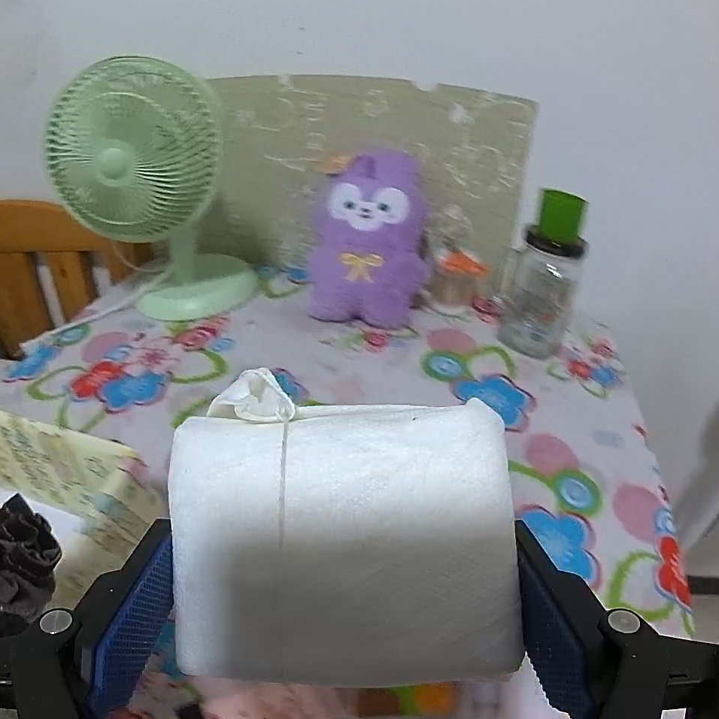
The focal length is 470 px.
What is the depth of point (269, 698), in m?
0.217
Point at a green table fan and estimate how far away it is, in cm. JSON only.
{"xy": [131, 128], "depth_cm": 35.5}
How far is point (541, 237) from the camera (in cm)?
42.6
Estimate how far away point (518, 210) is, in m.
0.531
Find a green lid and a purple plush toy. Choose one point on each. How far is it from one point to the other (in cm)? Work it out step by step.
Green lid: at (561, 213), depth ≈ 40.3 cm
Purple plush toy: at (369, 270), depth ≈ 49.7 cm
Gap in the image plane ≈ 19.7 cm
Depth gap = 49.7 - 40.3 = 9.4 cm
Total distance = √(gap in the image plane² + depth gap²) = √(19.7² + 9.4²) = 21.8 cm
